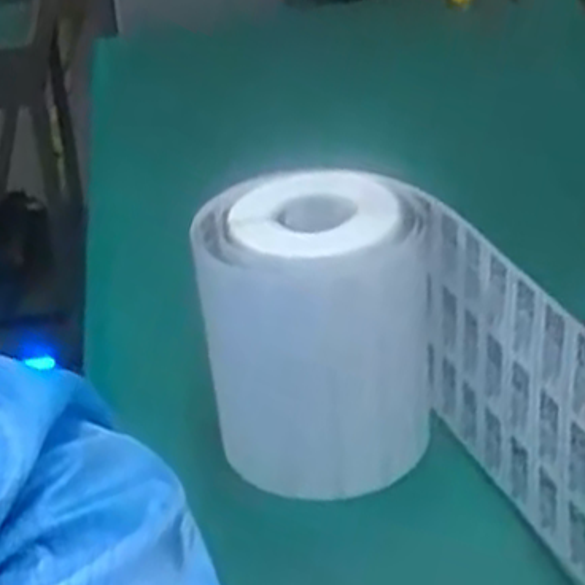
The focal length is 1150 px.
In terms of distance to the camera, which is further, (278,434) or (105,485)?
(278,434)

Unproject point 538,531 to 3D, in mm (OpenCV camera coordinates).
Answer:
(82, 80, 395)

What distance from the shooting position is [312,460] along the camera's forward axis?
412 mm

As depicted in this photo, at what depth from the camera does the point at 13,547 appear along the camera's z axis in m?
0.30

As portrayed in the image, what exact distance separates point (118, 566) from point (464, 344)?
16.7cm

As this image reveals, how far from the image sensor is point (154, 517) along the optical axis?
0.32 m

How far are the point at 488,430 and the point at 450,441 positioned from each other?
0.04 metres

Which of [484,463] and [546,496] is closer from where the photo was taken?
[546,496]

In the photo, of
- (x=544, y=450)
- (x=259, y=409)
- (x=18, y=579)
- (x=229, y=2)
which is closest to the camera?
(x=18, y=579)

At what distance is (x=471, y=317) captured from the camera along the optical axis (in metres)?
0.40

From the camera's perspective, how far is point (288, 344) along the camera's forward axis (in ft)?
1.28

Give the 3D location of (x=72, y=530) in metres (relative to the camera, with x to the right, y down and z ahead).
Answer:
(-0.060, 0.065, 0.312)

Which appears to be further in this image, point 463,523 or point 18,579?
point 463,523

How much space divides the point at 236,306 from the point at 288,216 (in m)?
0.04

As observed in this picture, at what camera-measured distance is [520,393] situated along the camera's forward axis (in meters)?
0.38

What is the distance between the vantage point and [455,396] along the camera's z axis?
0.44 metres

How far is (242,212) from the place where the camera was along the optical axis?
0.41 metres

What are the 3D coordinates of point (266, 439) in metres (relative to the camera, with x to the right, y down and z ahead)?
(-0.010, 0.053, 0.418)

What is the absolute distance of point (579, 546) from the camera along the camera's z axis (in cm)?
36.9

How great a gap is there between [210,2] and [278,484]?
3.906 ft

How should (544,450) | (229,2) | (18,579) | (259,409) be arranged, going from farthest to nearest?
(229,2), (259,409), (544,450), (18,579)

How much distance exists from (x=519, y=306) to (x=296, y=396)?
0.08 meters

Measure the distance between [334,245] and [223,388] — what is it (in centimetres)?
7.0
